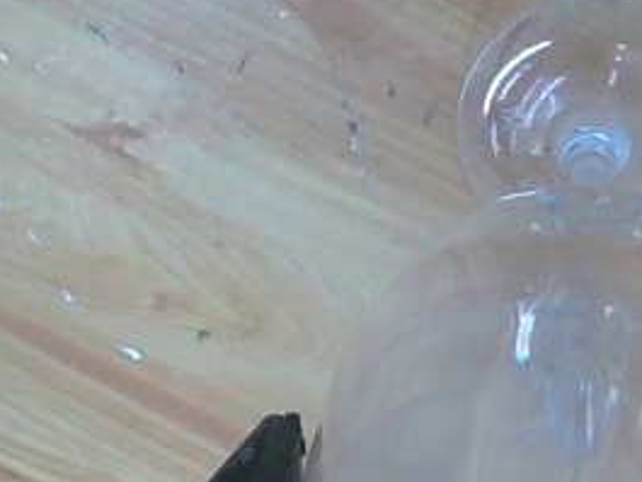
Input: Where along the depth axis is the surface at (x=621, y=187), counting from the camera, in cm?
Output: 25.2
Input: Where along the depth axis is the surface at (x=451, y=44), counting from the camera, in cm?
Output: 27.0
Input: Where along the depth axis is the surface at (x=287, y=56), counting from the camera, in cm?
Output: 28.1
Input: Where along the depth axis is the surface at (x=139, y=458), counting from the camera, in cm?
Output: 34.7
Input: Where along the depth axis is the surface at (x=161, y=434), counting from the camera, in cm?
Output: 34.1
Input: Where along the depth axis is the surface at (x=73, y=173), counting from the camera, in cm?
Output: 30.9
